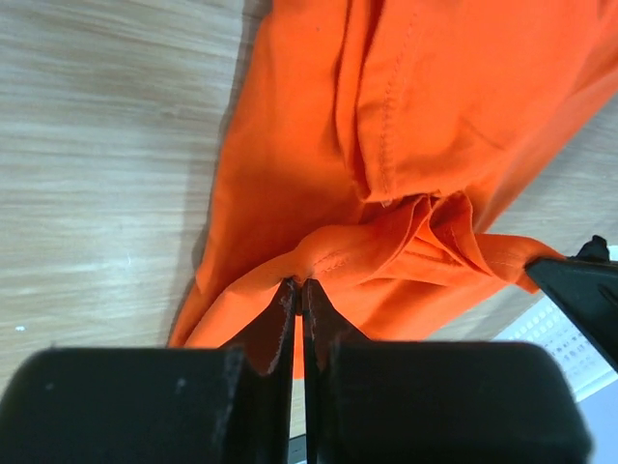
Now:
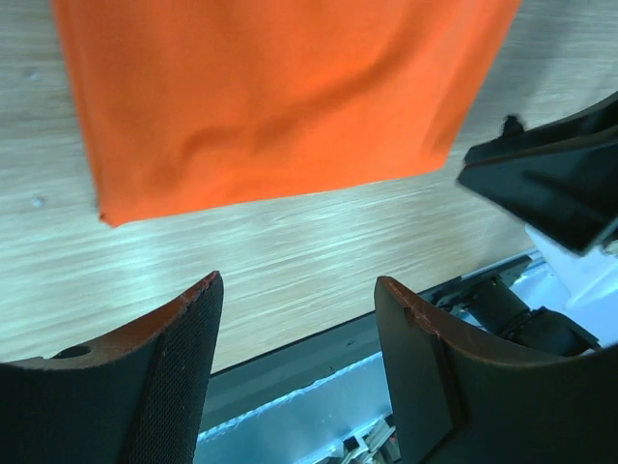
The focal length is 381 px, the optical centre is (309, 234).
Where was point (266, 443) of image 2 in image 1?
out of view
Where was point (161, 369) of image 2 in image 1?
on the gripper
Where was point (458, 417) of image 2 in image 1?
on the gripper
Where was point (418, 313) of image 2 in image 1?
on the gripper
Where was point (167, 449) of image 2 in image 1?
on the gripper
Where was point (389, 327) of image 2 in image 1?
on the gripper
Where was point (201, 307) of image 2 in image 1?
on the gripper
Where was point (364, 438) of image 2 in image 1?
out of view
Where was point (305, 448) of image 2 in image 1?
out of view
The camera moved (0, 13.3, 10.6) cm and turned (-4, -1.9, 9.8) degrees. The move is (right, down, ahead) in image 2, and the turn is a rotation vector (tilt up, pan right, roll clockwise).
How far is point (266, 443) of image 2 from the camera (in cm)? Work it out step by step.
Match in image 1: out of view, so can't triangulate
Estimated depth ≈ 54.0 cm
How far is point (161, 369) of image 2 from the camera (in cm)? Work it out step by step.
Match in image 1: it moves with the camera, so can't triangulate
Estimated depth ≈ 8.3 cm
